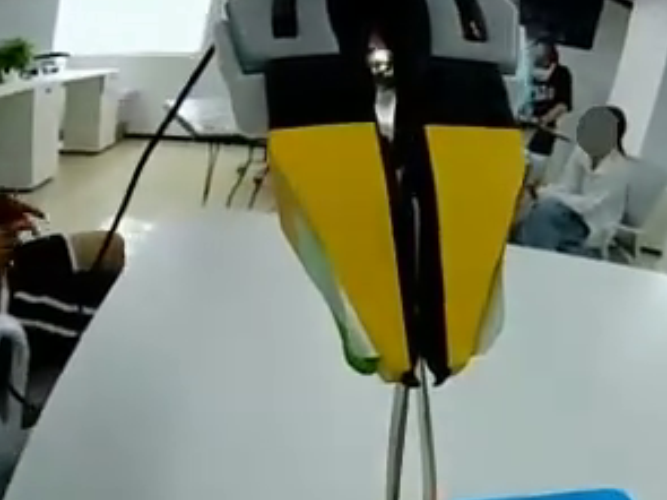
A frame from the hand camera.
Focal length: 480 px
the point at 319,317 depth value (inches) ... 17.8
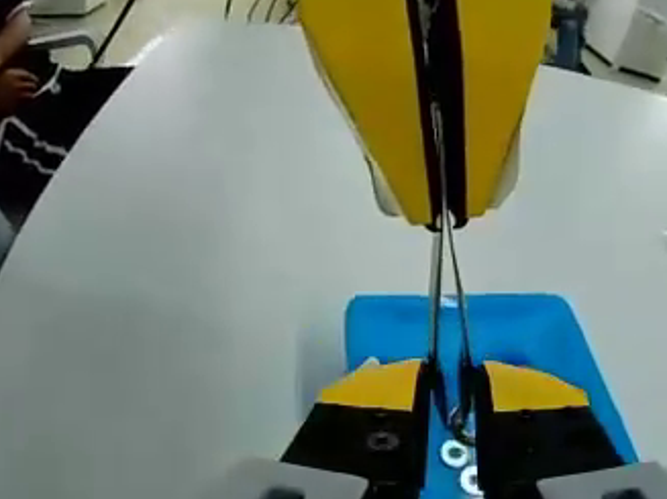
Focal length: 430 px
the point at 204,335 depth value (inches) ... 9.6
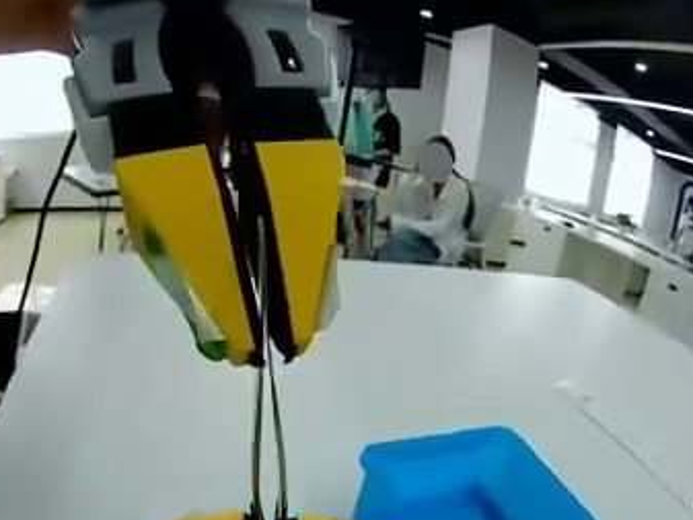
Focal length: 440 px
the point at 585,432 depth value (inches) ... 14.9
